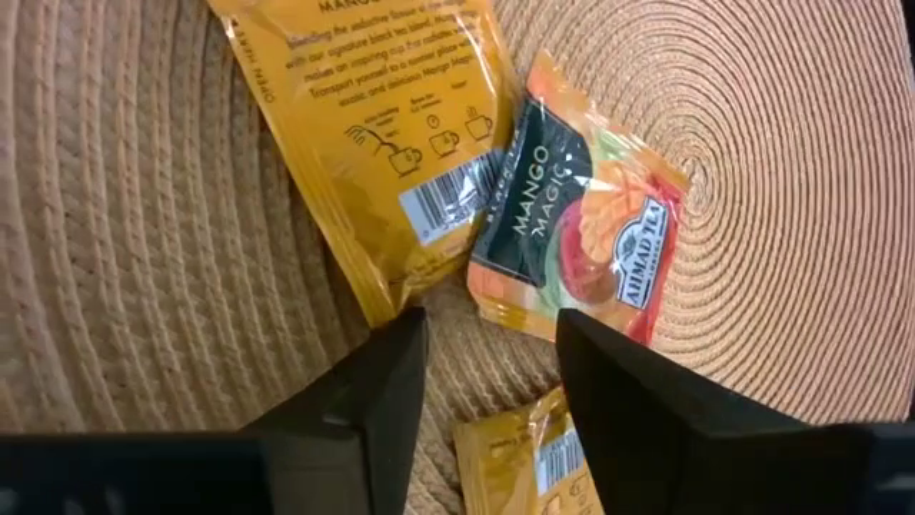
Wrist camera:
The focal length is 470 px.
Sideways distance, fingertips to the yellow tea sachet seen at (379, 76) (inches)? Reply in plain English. The side offset from the fingertips to the yellow tea sachet seen at (379, 76) works out to 1.0 inches to the left.
